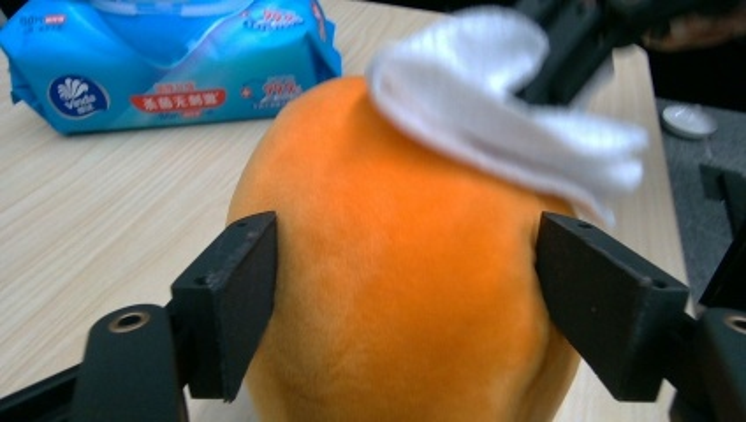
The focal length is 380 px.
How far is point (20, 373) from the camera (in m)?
0.161
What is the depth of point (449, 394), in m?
0.077
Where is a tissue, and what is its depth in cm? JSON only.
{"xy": [491, 97], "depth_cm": 8.9}
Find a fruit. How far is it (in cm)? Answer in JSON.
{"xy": [387, 176], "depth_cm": 9.2}
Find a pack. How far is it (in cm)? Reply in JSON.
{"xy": [166, 71], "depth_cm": 24.3}
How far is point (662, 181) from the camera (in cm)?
24.2
